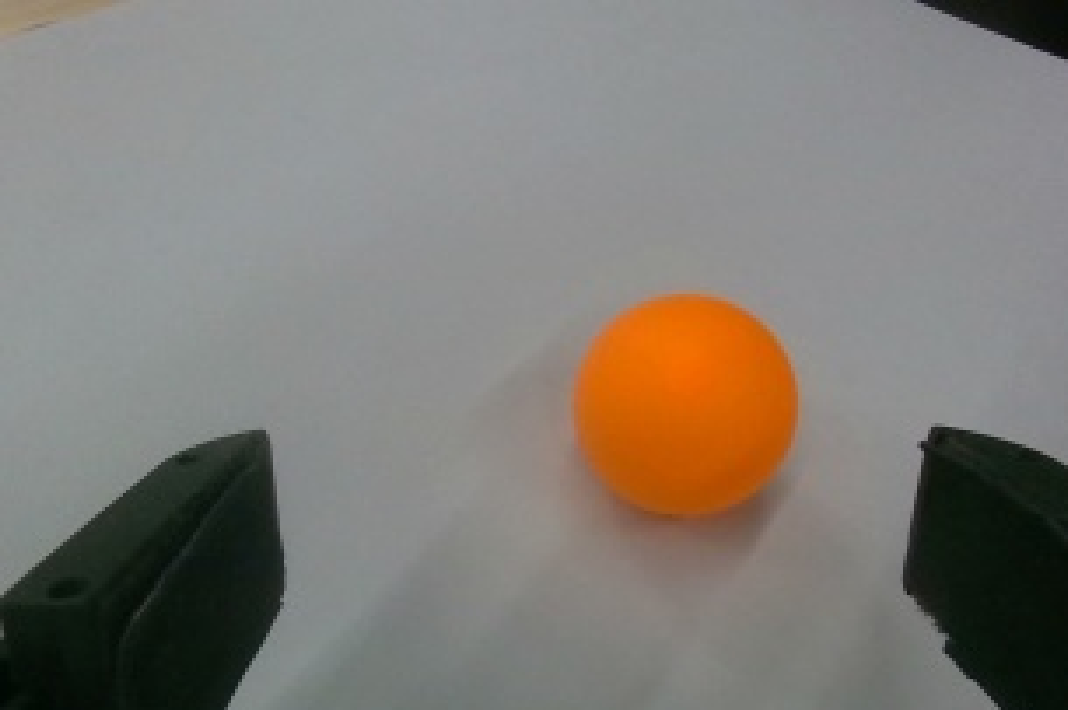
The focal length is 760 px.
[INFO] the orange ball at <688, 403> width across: 4 cm
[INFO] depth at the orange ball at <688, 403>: 12 cm
